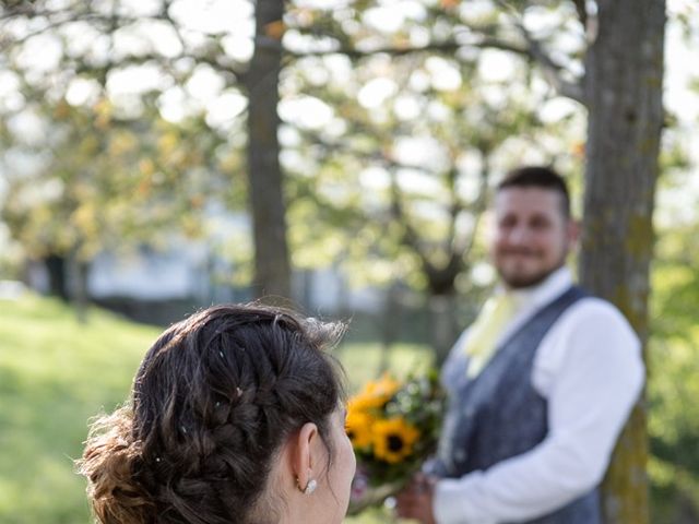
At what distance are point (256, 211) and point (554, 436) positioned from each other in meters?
2.31

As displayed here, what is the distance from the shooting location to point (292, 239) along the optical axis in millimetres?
12781

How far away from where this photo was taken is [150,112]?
19.0 feet

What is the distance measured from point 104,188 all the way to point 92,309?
2518 centimetres

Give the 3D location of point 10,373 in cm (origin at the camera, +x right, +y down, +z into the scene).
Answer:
(-505, 167, 1530)

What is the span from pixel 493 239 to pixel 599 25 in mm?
910

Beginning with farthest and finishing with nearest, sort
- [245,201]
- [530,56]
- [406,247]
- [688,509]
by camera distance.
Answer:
1. [406,247]
2. [688,509]
3. [245,201]
4. [530,56]

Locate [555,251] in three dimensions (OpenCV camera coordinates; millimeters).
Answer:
(749, -38, 3742)

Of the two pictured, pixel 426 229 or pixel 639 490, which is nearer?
pixel 639 490

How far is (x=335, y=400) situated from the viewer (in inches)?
68.0

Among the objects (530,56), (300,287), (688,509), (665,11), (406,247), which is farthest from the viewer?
(300,287)

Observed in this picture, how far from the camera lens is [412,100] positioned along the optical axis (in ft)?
27.8

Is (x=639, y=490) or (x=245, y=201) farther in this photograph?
(x=245, y=201)

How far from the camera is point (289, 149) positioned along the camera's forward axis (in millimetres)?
8188

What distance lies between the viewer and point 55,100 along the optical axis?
5.25 meters

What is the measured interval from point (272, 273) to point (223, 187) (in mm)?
3670

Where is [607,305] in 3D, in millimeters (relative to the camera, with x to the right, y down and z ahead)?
(871, 145, 3467)

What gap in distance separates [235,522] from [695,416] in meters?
9.67

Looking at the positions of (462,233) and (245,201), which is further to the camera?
(462,233)

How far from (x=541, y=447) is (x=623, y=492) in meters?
0.82

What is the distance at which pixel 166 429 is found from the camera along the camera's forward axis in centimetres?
158

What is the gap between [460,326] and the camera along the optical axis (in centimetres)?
1328

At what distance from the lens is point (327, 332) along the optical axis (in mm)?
1820
